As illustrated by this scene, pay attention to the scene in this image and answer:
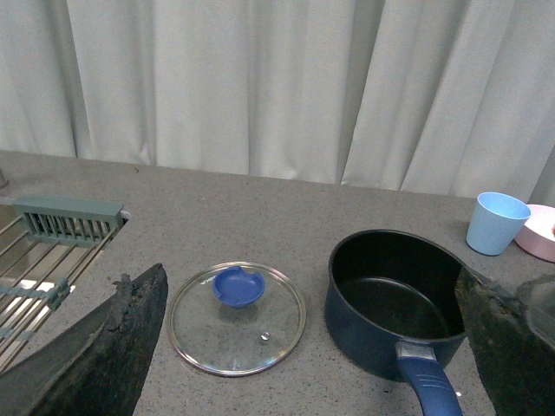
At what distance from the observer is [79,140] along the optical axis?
0.762 metres

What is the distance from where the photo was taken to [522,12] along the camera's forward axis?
542 millimetres

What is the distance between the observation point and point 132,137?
0.723 metres

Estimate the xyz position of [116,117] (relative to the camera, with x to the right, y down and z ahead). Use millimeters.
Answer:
(-326, -196, 698)

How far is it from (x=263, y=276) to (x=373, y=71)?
387 millimetres

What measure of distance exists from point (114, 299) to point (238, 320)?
35.8cm

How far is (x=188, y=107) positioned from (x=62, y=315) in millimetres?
426

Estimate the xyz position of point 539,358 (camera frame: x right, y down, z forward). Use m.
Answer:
(0.054, 0.030, 0.070)

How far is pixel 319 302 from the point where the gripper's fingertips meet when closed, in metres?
0.369

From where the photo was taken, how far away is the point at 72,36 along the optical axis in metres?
0.639

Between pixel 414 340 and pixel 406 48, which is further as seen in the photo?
pixel 406 48

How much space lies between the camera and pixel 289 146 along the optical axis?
702 mm

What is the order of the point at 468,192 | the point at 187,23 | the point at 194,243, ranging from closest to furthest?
the point at 194,243 < the point at 187,23 < the point at 468,192

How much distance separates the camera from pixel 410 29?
1.815 ft

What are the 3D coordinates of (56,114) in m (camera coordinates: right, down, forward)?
(-0.460, -0.207, 0.715)

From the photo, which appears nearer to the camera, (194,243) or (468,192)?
(194,243)

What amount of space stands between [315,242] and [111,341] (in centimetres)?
50.3

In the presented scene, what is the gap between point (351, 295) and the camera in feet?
1.502

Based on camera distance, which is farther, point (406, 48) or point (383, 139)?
point (383, 139)

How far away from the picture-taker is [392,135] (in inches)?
26.29

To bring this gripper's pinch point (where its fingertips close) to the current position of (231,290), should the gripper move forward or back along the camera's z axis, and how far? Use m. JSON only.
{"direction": "forward", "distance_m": 0.295}

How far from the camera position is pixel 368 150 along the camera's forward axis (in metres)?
0.673

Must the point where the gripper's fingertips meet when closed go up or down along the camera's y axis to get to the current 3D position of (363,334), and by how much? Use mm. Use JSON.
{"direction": "down", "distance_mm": 102}

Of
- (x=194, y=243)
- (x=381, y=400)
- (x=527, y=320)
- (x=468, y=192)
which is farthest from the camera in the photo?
(x=468, y=192)

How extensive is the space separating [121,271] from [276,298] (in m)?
0.220

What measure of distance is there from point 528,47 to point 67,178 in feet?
2.856

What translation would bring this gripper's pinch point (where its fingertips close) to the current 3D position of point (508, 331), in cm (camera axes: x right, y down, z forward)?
(4.2, 0.8, -2.4)
